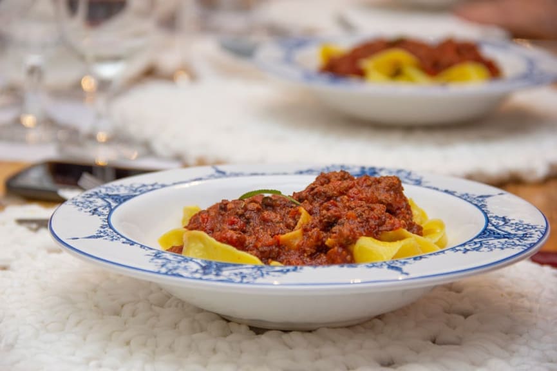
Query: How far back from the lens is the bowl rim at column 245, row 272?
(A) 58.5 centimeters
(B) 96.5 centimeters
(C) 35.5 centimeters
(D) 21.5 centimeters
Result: A
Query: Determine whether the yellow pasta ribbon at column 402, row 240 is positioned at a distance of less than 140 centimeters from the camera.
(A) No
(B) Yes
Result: B
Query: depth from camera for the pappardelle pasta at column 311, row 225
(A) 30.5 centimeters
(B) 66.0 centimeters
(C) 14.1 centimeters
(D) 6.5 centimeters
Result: B
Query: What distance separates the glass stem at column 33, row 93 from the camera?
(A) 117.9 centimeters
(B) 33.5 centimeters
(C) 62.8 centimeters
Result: A
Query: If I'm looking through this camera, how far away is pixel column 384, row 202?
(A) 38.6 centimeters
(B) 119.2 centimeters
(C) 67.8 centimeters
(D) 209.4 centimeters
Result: C
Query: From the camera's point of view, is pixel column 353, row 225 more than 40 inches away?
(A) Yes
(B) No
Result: B
